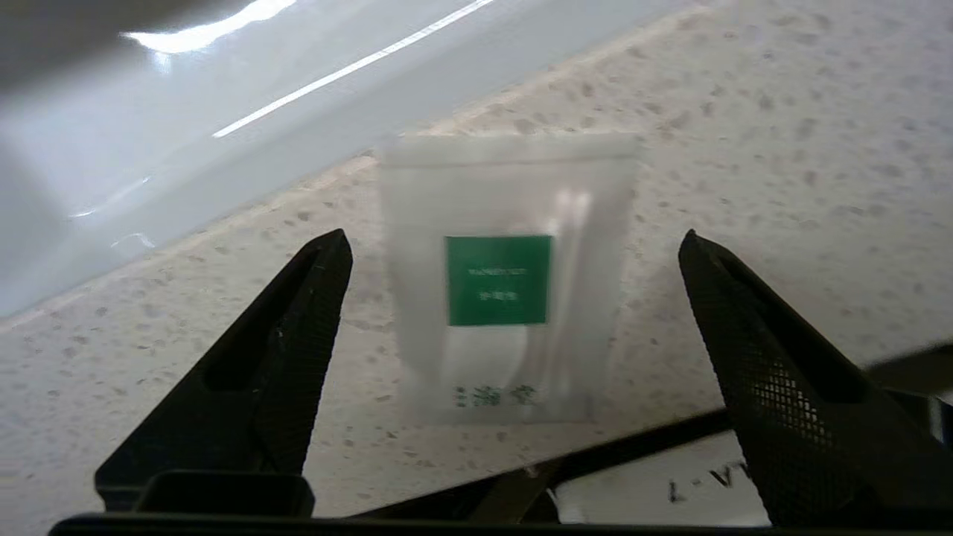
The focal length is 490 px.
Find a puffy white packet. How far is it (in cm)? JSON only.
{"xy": [508, 205], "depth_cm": 13.2}
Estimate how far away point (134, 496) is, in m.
0.061
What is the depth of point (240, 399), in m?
0.076
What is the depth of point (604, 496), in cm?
29.7
